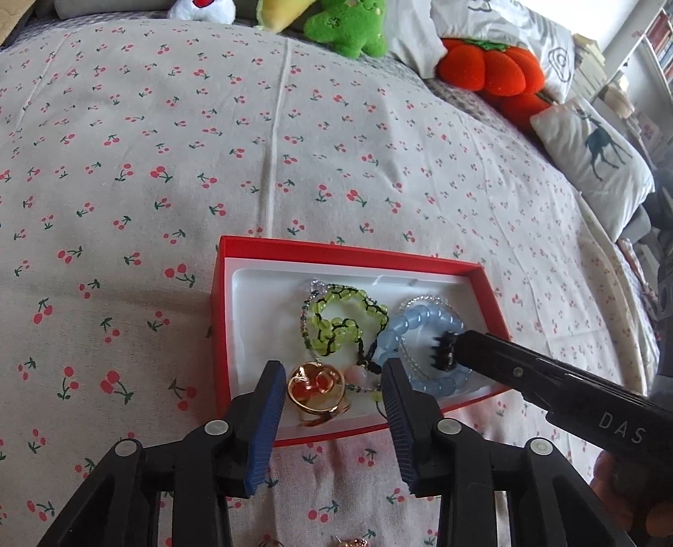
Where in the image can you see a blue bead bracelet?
(403, 332)

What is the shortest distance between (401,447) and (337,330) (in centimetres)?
7.9

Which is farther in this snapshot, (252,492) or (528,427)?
(528,427)

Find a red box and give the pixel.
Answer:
(219,319)

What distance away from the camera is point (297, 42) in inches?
12.98

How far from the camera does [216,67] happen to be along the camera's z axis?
257mm

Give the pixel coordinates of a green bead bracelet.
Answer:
(337, 322)

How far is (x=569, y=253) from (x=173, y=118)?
59.7 centimetres

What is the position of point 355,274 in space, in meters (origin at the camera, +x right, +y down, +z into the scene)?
(0.011, -0.005, 0.176)

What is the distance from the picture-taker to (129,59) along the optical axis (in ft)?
0.696

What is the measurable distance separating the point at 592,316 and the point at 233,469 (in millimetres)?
515

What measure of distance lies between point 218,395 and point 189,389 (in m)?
0.022

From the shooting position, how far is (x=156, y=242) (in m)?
0.171

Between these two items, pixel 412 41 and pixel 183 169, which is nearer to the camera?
pixel 183 169

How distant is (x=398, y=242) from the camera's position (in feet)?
0.841

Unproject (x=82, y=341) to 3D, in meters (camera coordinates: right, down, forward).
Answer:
(-0.136, 0.031, 0.122)

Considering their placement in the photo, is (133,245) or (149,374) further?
(133,245)

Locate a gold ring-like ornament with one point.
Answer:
[318,389]

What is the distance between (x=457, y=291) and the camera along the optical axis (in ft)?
0.686

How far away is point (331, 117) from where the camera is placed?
0.993 feet

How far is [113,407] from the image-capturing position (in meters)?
0.116
